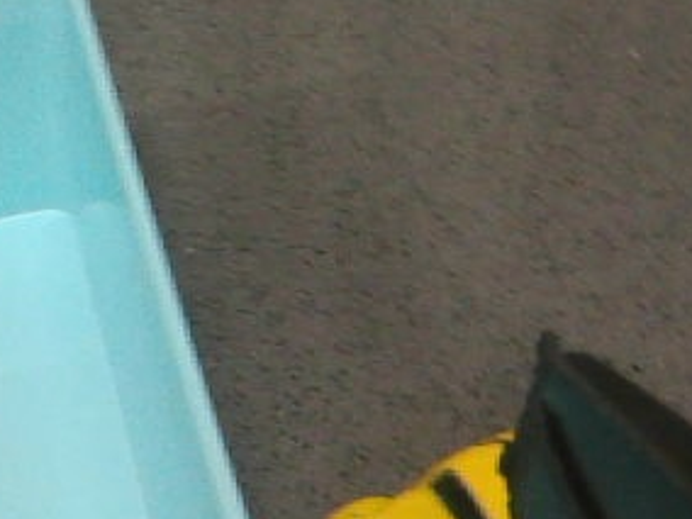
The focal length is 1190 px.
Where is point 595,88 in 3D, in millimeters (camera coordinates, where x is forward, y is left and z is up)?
(518, -105, 72)

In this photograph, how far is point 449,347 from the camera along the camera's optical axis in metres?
0.412

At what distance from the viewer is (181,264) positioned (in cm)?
43.2

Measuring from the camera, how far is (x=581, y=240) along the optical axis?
17.78 inches

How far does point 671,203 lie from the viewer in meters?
0.468

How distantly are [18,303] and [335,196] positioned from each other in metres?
0.128

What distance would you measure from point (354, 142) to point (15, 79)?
0.145 meters

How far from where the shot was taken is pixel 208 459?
0.252 meters

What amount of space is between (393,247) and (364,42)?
0.132 m

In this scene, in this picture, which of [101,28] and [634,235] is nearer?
[634,235]

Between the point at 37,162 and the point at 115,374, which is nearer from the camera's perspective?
the point at 115,374

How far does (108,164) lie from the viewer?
1.116 feet

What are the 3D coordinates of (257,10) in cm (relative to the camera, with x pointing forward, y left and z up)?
(55.3, 4.1, 11.6)

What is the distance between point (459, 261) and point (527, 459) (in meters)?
0.327

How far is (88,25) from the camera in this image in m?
0.366

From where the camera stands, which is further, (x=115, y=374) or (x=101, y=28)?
(x=101, y=28)

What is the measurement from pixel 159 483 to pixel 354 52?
0.863 feet

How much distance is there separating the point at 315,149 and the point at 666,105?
0.147 metres

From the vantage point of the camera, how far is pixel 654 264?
1.457 feet

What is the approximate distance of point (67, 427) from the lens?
1.241 feet

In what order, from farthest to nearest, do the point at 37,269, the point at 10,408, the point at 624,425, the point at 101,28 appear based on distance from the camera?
the point at 101,28 → the point at 37,269 → the point at 10,408 → the point at 624,425

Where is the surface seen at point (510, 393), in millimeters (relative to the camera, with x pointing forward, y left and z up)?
(401, -52, -43)

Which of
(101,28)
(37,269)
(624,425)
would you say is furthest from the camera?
(101,28)
